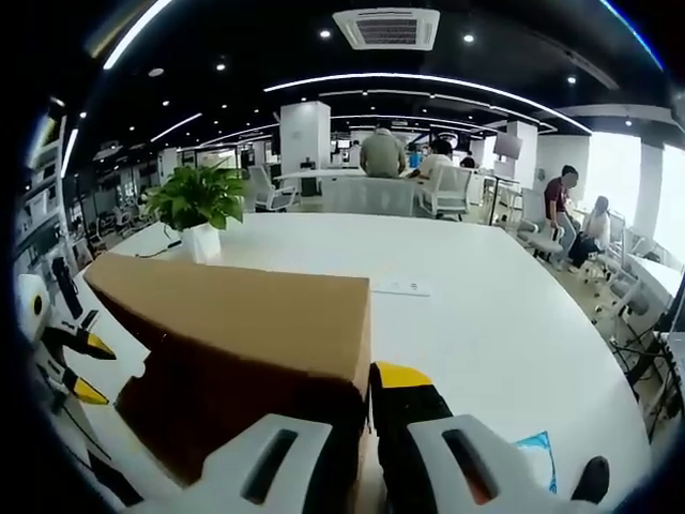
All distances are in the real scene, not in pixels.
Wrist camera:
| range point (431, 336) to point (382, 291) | 16.1 cm. |
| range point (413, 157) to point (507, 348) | 528.3 cm. |
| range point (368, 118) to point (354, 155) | 122.1 cm. |
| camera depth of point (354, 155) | 522.0 cm. |
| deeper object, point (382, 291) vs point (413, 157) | Point (413, 157). |
